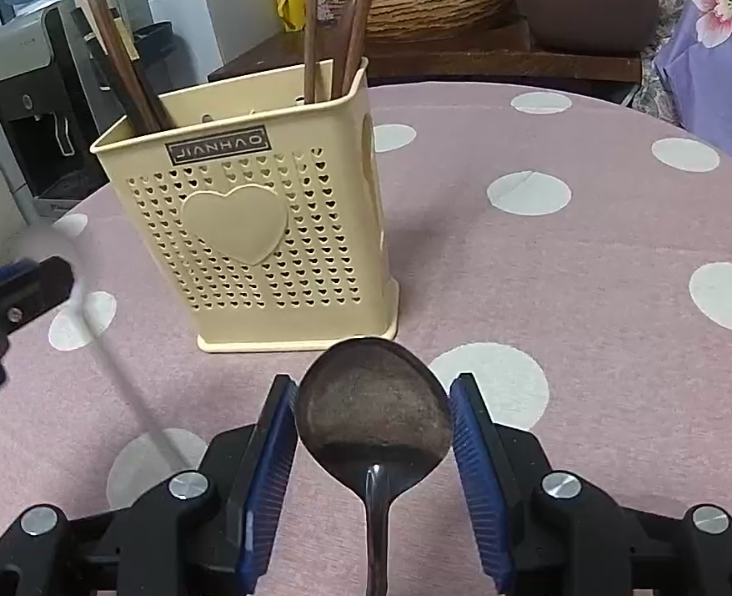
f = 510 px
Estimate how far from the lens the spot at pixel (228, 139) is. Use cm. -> 22.1 cm
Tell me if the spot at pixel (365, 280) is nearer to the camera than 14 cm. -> No
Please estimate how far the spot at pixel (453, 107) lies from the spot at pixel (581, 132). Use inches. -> 6.3 in
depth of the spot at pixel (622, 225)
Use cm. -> 35.2 cm
